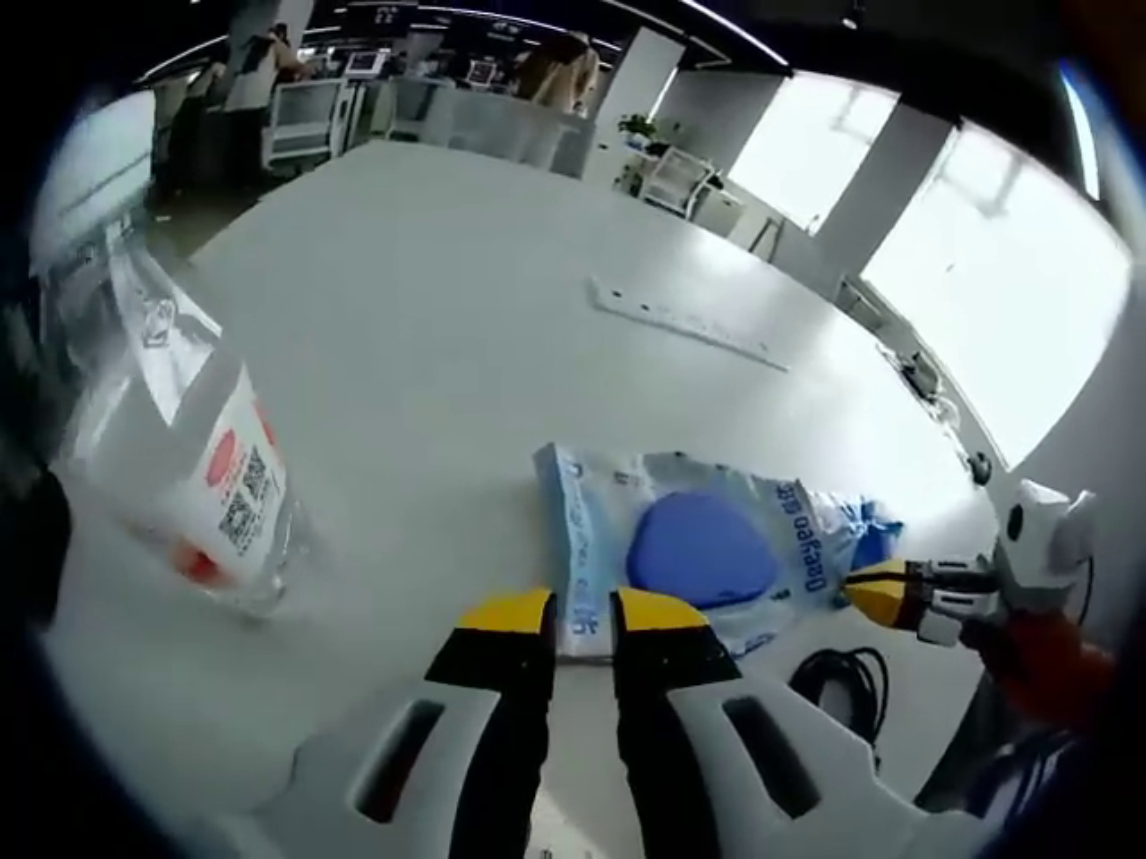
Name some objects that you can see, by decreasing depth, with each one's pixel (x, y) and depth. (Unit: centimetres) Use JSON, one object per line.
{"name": "white chair", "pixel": [675, 183], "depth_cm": 257.4}
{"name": "green potted plant", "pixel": [640, 129], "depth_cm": 256.7}
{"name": "white power strip", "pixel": [634, 306], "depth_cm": 38.1}

